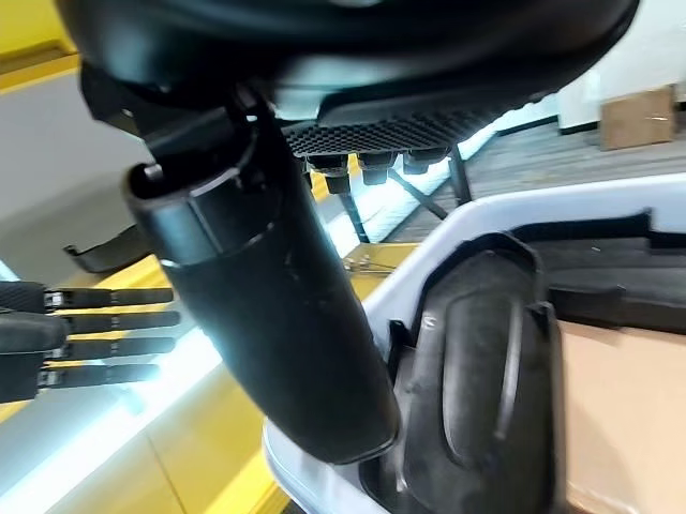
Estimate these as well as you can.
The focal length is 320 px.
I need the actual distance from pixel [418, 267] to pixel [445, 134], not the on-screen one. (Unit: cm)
31.2cm
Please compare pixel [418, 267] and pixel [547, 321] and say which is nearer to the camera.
Pixel [547, 321]
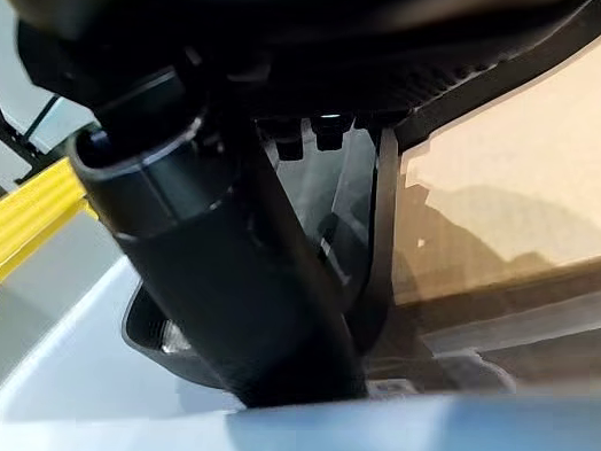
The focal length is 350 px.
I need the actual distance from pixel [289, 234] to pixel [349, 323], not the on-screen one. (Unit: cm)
5.6cm
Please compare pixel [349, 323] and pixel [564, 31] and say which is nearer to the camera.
Pixel [349, 323]
